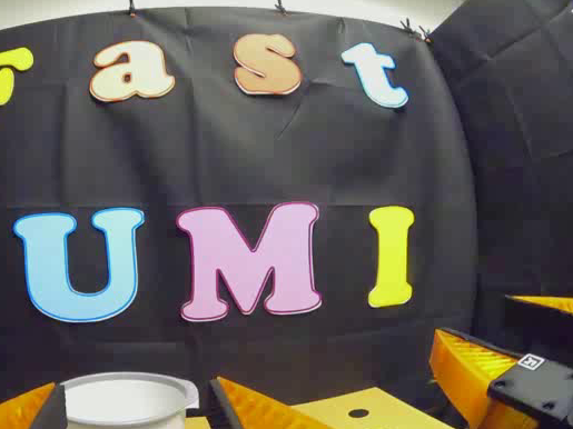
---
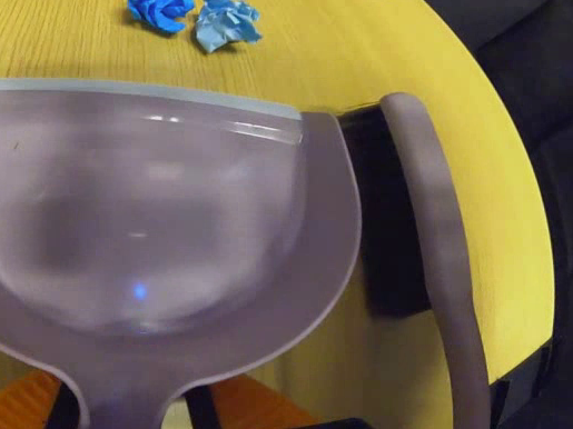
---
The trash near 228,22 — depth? 18.4 cm
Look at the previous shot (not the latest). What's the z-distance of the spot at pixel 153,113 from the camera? 88.7 cm
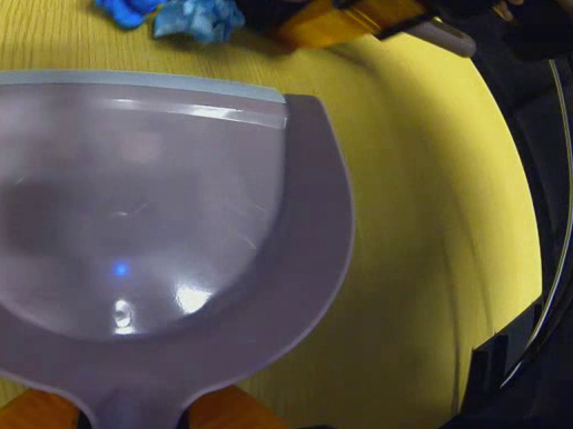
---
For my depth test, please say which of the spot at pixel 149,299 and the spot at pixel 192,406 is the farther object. The spot at pixel 149,299
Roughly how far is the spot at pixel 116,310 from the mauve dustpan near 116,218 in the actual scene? 4.3 cm
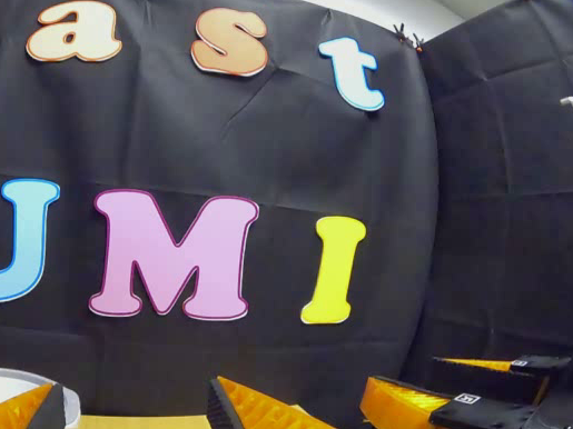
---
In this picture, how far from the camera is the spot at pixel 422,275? 90.0 cm
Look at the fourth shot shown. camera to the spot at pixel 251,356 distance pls 67.1 cm
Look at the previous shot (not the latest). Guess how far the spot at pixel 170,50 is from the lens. 17.9 cm
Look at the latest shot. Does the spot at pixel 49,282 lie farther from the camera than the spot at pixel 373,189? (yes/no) No
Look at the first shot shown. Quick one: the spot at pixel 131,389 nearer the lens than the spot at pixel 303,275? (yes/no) Yes
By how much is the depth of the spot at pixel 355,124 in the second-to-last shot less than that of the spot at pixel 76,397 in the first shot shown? 16.8 cm
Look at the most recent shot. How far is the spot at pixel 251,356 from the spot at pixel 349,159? 51.9 cm
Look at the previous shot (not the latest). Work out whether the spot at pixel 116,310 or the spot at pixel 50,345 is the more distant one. The spot at pixel 116,310
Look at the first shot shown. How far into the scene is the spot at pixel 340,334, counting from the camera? 96.3 cm
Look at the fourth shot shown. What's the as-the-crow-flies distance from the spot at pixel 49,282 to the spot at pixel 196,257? 27.5 cm
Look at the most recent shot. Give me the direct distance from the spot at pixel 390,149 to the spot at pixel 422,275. 36.2 cm
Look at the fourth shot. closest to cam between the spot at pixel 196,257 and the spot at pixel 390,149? The spot at pixel 196,257
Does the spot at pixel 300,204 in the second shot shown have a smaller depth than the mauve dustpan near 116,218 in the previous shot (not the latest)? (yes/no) No
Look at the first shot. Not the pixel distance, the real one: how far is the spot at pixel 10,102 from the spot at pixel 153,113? 42.4 cm
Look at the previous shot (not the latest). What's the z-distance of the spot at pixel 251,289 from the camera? 14.8 cm
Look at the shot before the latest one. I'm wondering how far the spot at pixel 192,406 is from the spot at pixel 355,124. 22.0 cm
